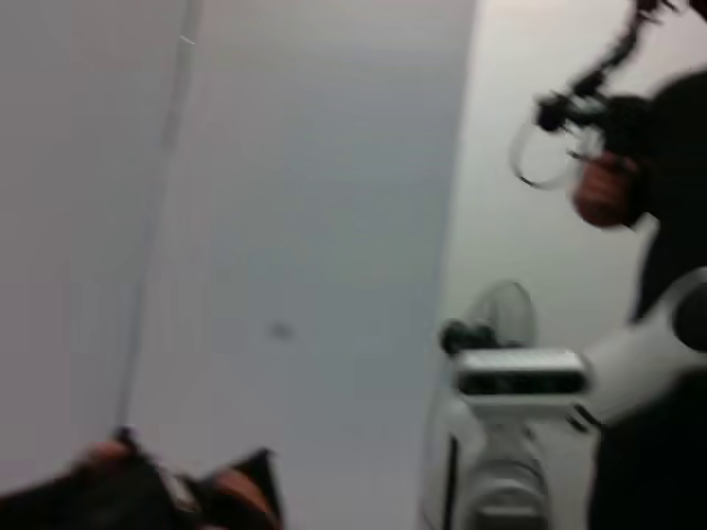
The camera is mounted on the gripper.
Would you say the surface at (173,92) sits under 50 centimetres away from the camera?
Nope.
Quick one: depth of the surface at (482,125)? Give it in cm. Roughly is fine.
224 centimetres.
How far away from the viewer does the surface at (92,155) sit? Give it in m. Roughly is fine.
0.79 metres.
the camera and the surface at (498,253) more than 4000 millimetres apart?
Nope.
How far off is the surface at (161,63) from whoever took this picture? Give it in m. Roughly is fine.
0.90 metres.
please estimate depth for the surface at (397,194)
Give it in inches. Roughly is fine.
35 inches.
